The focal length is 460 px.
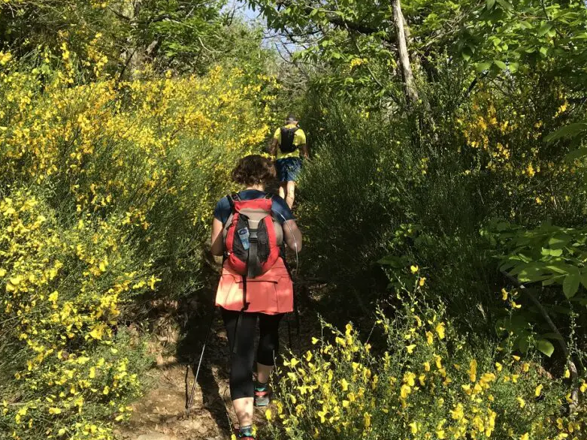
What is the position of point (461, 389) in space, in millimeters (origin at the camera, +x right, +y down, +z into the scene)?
(767, 771, 2085)

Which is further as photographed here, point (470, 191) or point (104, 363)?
point (470, 191)

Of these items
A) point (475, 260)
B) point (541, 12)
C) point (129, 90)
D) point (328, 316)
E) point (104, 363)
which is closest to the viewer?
point (104, 363)

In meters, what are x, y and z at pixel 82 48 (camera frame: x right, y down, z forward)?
(-2.97, -2.42, 6.46)

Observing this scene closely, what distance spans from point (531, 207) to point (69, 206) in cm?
347

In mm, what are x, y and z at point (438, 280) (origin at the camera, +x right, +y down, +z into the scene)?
(1016, 422, 3196)

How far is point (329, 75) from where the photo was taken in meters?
7.71

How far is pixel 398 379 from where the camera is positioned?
2.11 m

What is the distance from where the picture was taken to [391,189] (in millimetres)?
4017

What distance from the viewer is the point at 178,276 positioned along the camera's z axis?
4.50 metres

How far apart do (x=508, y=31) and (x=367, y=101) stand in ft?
8.45

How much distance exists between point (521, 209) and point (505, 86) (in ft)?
3.66

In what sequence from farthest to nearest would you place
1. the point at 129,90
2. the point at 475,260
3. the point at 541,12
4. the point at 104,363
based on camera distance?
1. the point at 129,90
2. the point at 541,12
3. the point at 475,260
4. the point at 104,363

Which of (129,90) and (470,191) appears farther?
(129,90)

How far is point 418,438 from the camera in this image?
1799mm

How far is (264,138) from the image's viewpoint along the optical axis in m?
9.36

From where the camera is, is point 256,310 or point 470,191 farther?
point 470,191

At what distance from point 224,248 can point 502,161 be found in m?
2.18

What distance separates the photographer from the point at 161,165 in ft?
14.6

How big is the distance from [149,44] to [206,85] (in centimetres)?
319

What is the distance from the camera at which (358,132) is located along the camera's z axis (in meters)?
6.08

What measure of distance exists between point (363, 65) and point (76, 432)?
496 centimetres

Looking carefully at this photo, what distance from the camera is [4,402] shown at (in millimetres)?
2351
